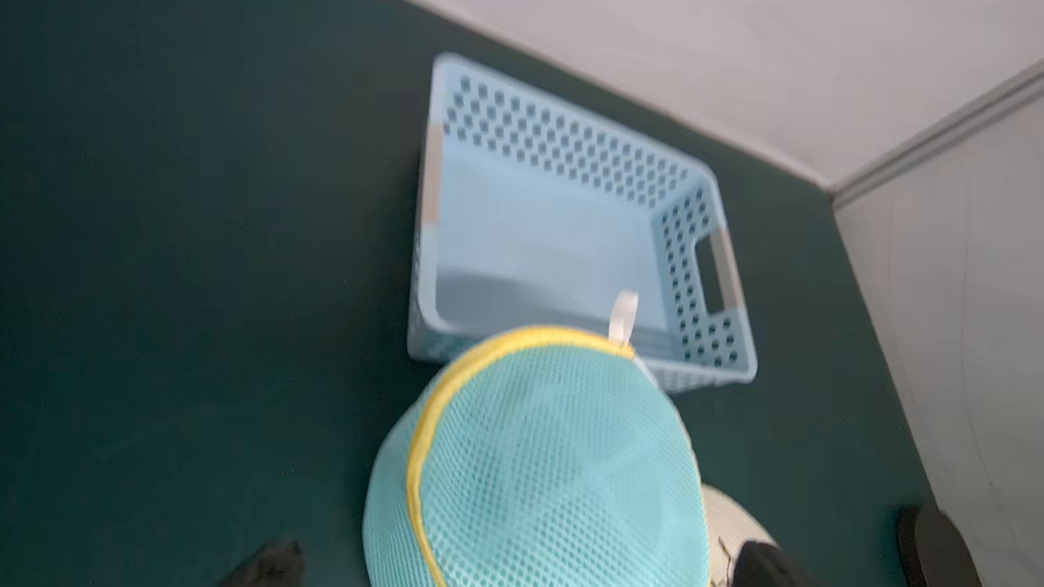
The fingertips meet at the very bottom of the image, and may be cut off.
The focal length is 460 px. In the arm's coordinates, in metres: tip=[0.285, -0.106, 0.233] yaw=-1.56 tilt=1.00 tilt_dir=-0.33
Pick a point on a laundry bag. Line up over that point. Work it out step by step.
Laundry bag: pixel (537, 529)
Where the gripper would land: (347, 552)
Offset right in the picture ≈ 0.042 m
Offset up in the picture ≈ 0.009 m
Picture right, in the arm's axes = (cos(yaw), sin(yaw)) = (cos(-1.56), sin(-1.56)) = (0.011, -1.000)
Picture up, in the arm's axes = (-sin(yaw), cos(yaw)) = (1.000, 0.011)
Move = offset right × picture right + offset up × picture up = 0.042 × (0.011, -1.000) + 0.009 × (1.000, 0.011) = (0.009, -0.042) m
New position = tip + move = (0.285, -0.106) + (0.009, -0.042) = (0.294, -0.148) m
Distance to move = √(0.009² + (-0.042)²) = 0.043 m
Lined up to begin with (within 0.02 m)? 0.043 ≥ 0.02, so no
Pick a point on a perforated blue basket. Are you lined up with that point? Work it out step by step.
Perforated blue basket: pixel (565, 212)
Where the gripper would land: (347, 552)
Offset right in the picture ≈ 0.168 m
Offset up in the picture ≈ 0.291 m
Picture right, in the arm's axes = (cos(yaw), sin(yaw)) = (cos(-1.56), sin(-1.56)) = (0.011, -1.000)
Picture up, in the arm's axes = (-sin(yaw), cos(yaw)) = (1.000, 0.011)
Move = offset right × picture right + offset up × picture up = 0.168 × (0.011, -1.000) + 0.291 × (1.000, 0.011) = (0.293, -0.165) m
New position = tip + move = (0.285, -0.106) + (0.293, -0.165) = (0.578, -0.271) m
Distance to move = √(0.293² + (-0.165)²) = 0.336 m
Lined up (within 0.02 m)? 0.336 ≥ 0.02, so no
